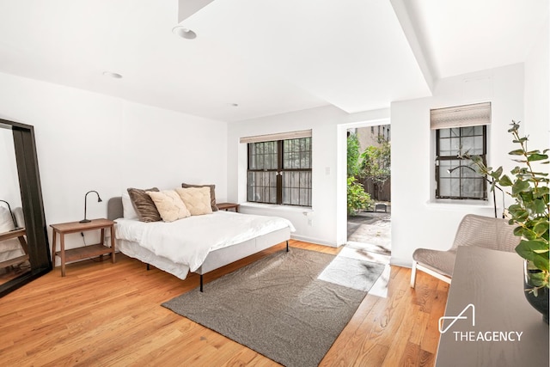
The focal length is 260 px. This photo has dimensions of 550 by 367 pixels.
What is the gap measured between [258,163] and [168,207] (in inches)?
90.6

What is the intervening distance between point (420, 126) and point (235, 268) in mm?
2821

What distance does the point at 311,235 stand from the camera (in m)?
4.40

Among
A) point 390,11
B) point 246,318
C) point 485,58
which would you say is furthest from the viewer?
point 485,58

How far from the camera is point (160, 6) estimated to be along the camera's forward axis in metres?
1.73

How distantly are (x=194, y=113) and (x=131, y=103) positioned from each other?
1025 mm

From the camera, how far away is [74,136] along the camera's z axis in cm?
341

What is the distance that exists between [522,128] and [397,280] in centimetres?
196

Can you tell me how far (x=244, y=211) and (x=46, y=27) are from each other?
385cm

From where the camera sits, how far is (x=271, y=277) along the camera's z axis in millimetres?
2945

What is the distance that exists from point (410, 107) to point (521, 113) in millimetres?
1010

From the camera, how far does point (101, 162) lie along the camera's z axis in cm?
366

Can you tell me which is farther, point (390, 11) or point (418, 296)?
point (418, 296)

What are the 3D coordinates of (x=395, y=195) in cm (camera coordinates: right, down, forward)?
(152, 15, 330)

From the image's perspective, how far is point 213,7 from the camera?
4.75 feet

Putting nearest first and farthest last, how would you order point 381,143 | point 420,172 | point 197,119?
point 420,172, point 197,119, point 381,143

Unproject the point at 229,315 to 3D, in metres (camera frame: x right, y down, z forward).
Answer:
(-0.38, 1.09, 2.16)

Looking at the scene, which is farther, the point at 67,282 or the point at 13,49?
the point at 67,282

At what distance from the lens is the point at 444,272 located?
2186 mm

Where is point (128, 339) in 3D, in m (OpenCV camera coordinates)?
(-1.05, 1.11, 1.87)

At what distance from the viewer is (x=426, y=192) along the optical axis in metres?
3.10

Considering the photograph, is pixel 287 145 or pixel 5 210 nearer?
pixel 5 210

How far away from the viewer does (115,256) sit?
3670mm
